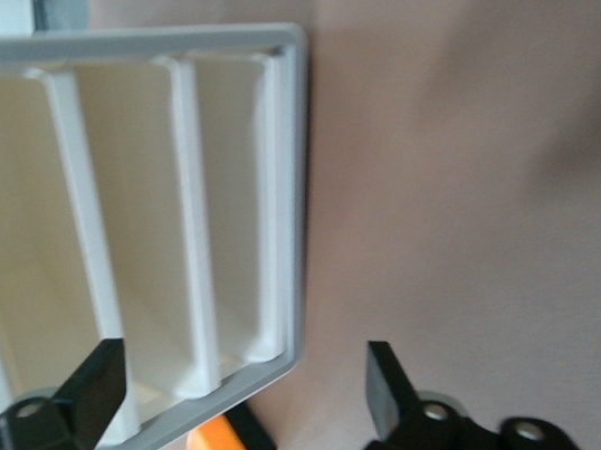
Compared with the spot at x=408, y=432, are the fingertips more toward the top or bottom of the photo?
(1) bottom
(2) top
(2) top
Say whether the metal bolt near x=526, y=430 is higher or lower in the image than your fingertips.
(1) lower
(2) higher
(1) lower
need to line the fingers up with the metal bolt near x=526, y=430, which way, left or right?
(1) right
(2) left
(1) right
